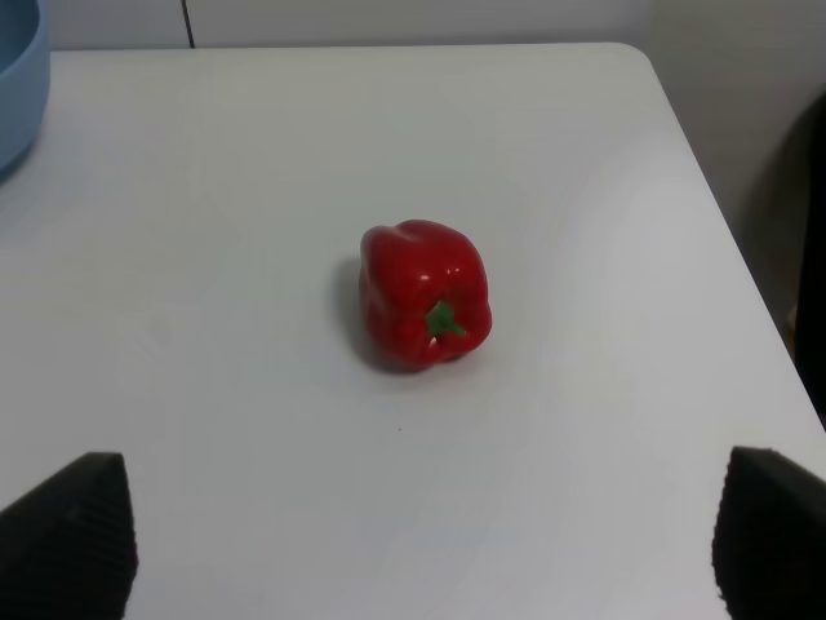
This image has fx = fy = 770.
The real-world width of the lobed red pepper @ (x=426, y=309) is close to 73 mm.
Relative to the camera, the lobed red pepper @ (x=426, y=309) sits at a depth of 420 mm.
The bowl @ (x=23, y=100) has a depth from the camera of 479 mm.
